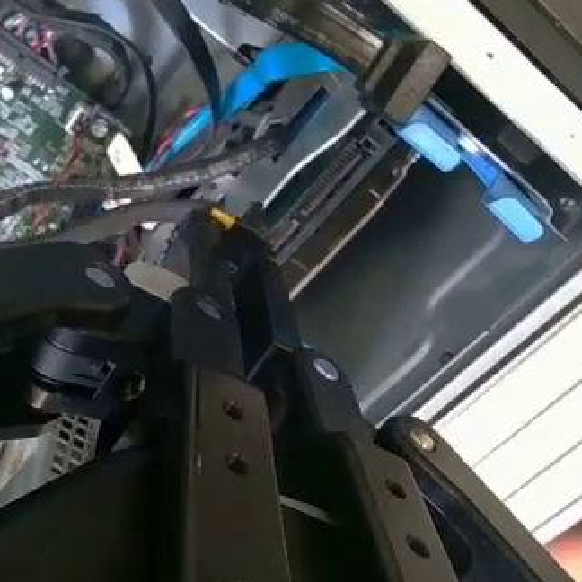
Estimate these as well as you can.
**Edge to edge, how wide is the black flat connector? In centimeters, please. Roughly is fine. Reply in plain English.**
About 1 centimetre across.

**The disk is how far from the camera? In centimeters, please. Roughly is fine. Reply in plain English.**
Around 18 centimetres.

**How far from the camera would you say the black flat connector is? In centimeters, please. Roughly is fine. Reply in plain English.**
It's roughly 12 centimetres from the lens.

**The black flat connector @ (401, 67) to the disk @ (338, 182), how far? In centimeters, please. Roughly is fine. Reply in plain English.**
6 centimetres

